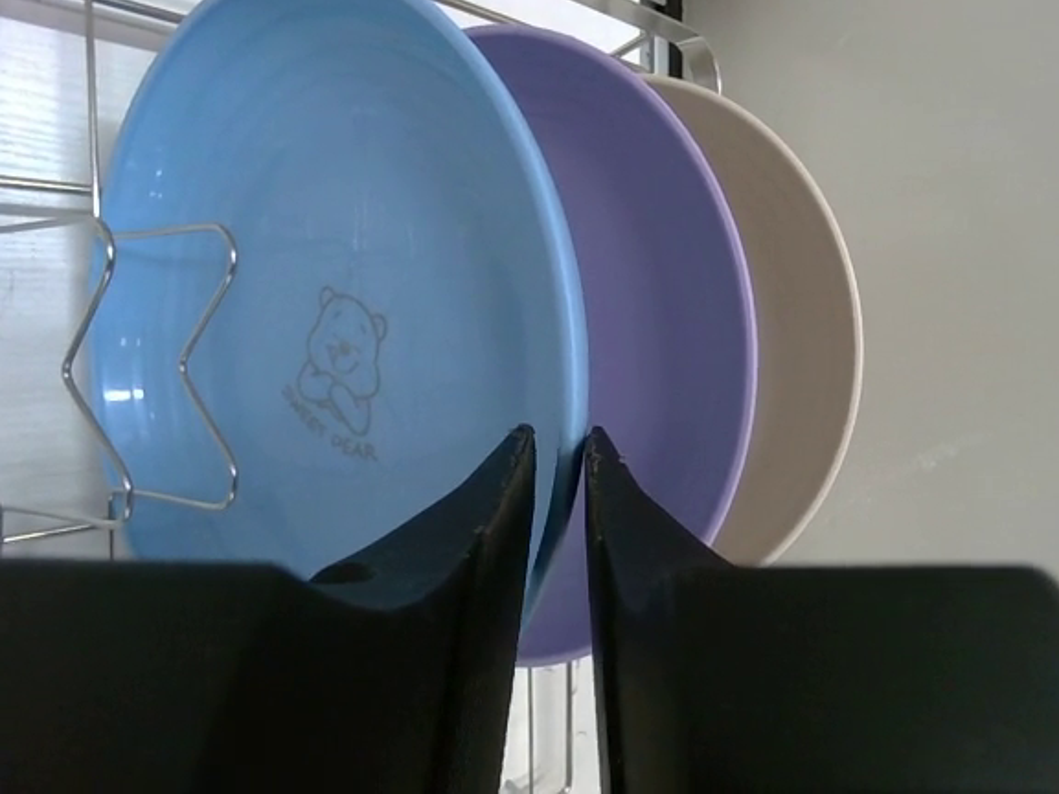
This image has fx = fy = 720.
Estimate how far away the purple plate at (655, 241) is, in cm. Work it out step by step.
Actual size ≈ 13.3 cm
Opposite edges: (572, 38), (724, 515)
Size in pixels = √((724 - 572)² + (515 - 38)²) = 501 px
Depth = focal length × actual size / size in pixels = 720 × 13.3 / 501 = 19.1 cm
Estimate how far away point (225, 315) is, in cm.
21.8
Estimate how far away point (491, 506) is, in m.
0.10
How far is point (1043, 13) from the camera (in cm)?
37.4
